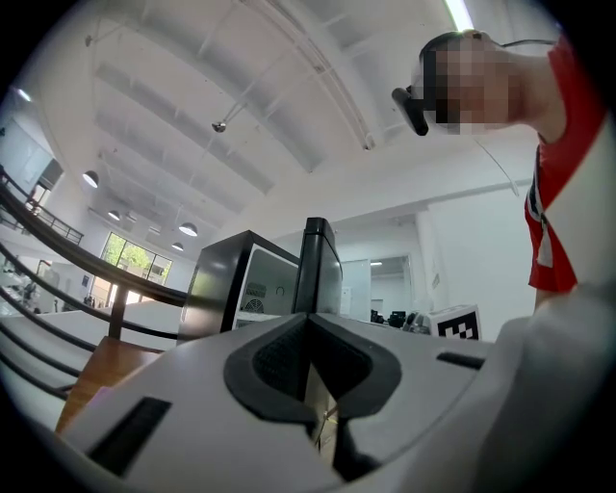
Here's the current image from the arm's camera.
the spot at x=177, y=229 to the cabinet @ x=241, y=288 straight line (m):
7.255
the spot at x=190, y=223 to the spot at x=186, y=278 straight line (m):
4.224
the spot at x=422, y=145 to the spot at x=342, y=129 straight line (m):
1.226
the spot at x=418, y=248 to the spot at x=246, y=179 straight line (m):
4.210
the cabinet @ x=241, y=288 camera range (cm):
27.4
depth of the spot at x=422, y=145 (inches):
55.3
